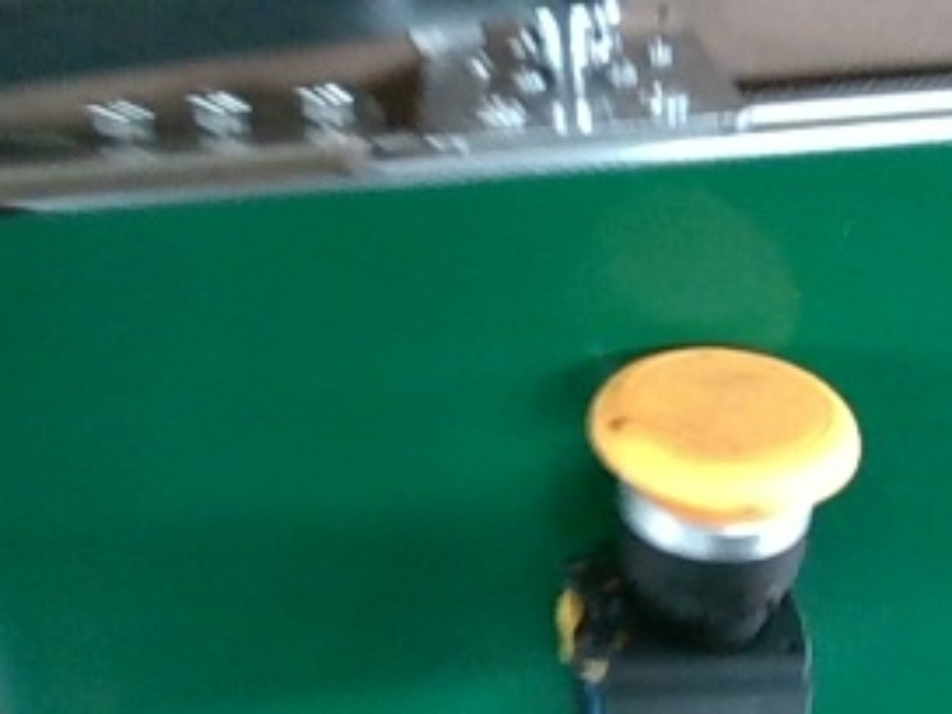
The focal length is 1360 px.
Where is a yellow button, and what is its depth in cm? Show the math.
Location: (722, 432)
Edges: (589, 435), (859, 435)
Size in pixels = 859 - 589 = 270 px
Actual size ≈ 4.1 cm
Distance = focal length * actual size / size in pixels = 1360 * 4.1 / 270 = 20.7 cm
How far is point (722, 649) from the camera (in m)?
0.215
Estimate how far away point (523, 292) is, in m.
0.202
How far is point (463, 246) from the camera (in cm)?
19.8
